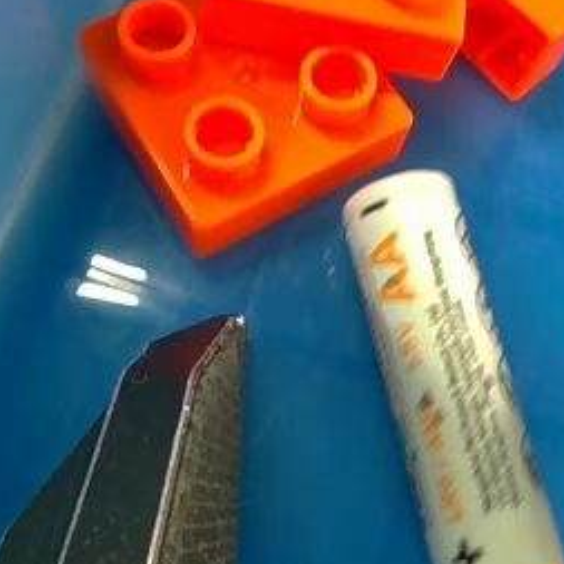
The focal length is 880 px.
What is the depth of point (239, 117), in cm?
10.4
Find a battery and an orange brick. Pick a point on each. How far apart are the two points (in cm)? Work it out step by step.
Battery: at (493, 545), depth ≈ 9.4 cm
Orange brick: at (237, 132), depth ≈ 10.5 cm
Difference across the image ≈ 5.4 cm
Depth difference = 10.5 − 9.4 = 1.1 cm
Distance = √(difference across the image² + depth difference²) = √(5.4² + 1.1²) = 5.5 cm
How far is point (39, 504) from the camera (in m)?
0.069
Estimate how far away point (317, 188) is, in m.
0.112
